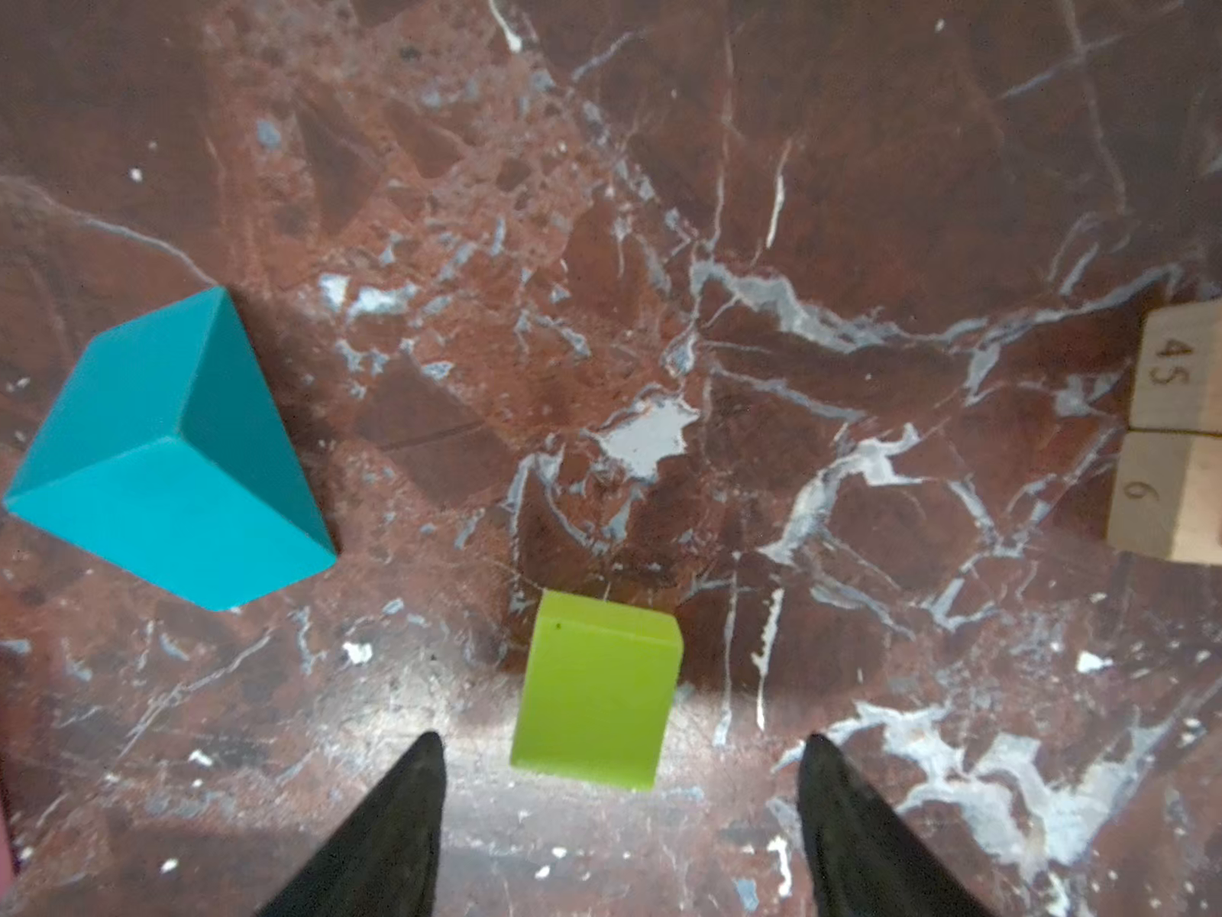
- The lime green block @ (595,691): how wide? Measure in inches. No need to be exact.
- 1 inch
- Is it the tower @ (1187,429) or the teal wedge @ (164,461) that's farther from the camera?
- My answer is the tower.
